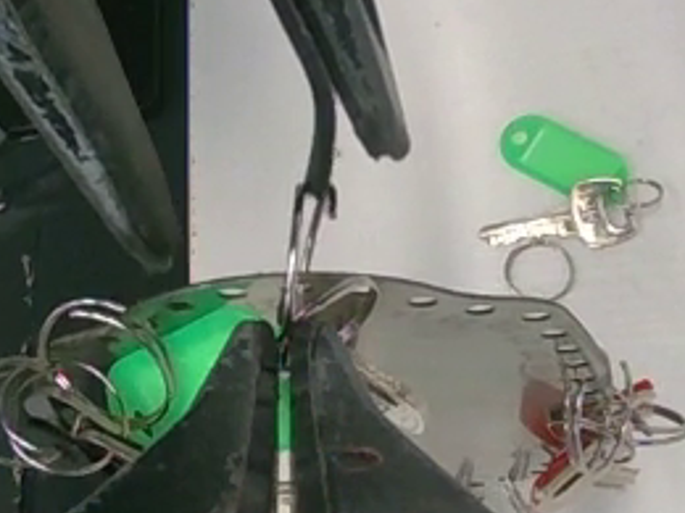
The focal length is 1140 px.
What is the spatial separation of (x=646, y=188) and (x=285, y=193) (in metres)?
0.129

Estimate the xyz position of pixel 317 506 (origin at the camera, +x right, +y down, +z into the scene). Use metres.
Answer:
(-0.002, 0.019, 0.089)

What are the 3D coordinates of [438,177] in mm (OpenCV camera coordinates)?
(35, -29, 416)

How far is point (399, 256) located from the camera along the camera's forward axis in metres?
0.406

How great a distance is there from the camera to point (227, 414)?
0.108m

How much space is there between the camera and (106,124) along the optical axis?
141 mm

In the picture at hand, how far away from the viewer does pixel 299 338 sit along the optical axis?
13.6cm

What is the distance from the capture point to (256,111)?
0.442 meters

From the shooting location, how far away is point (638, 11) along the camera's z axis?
42.9 centimetres

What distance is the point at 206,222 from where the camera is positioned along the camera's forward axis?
1.392 feet

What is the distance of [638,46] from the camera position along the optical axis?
423 millimetres

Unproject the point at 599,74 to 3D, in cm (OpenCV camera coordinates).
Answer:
(9.4, -6.7, 42.1)

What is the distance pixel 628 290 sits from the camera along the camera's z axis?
0.386 m
